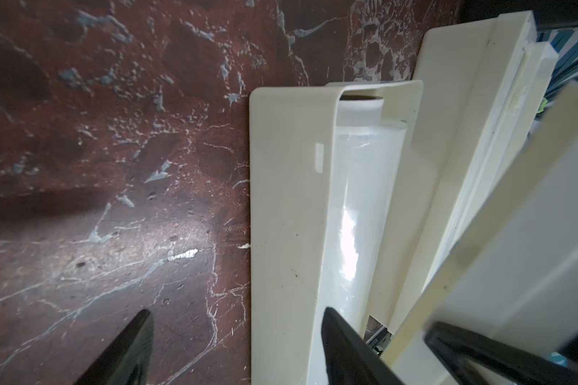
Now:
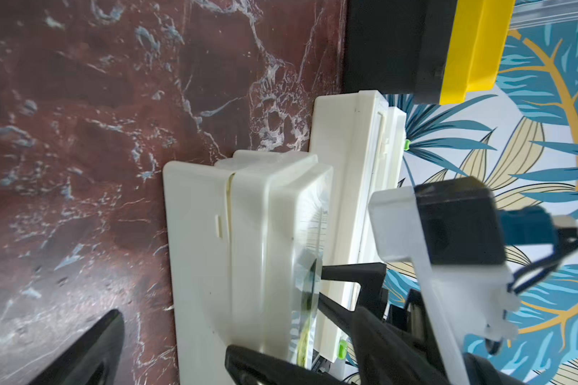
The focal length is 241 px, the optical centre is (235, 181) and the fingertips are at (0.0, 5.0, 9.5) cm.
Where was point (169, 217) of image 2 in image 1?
[251, 150]
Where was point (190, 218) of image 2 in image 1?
[280, 147]
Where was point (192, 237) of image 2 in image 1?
[279, 170]
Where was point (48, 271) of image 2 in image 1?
[140, 182]
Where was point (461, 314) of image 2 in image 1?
out of view
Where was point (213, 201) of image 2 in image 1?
[316, 126]
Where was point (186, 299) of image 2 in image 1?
[263, 239]
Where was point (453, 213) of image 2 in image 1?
out of view
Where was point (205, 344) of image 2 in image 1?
[285, 286]
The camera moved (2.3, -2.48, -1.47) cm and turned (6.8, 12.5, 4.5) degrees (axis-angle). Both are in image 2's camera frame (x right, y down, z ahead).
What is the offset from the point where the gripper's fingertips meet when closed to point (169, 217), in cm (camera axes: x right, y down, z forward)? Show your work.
Match in image 1: (251, 150)
Lens distortion: small, but non-square pixels can throw off triangulation
Depth by eye ≈ 17.0 cm
Right of the camera ≈ -4.7 cm
Down from the camera ≈ 2.3 cm
Offset = (right, down, depth) - fingertips = (-4.7, 2.3, 17.0) - (0.0, 5.0, 9.5) = (-4.7, -2.7, 7.5) cm
If I closed now, would that point be between the fingertips? no
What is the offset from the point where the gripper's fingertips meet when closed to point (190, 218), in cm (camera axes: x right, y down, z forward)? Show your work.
Match in image 1: (280, 147)
Lens distortion: small, but non-square pixels can throw off triangulation
Depth by eye ≈ 15.5 cm
Right of the camera ≈ -2.9 cm
Down from the camera ≈ 2.2 cm
Offset = (right, down, depth) - fingertips = (-2.9, 2.2, 15.5) - (0.0, 5.0, 9.5) = (-2.9, -2.8, 6.0) cm
If I closed now, would that point be between the fingertips? no
